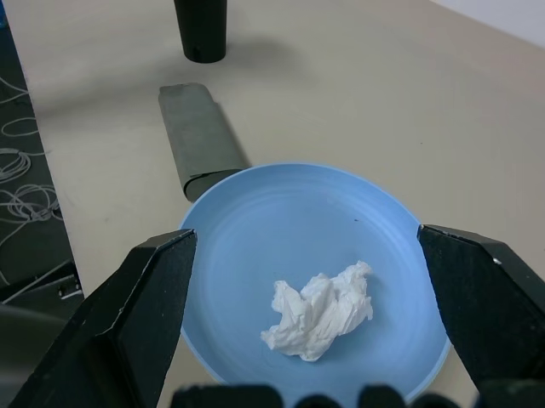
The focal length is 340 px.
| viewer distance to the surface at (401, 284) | 9.4 inches |
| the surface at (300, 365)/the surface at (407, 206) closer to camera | The surface at (300, 365) |
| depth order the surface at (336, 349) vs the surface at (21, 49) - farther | The surface at (21, 49) |
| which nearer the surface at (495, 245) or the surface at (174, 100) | The surface at (495, 245) |
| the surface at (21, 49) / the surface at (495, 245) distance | 24.0 inches |
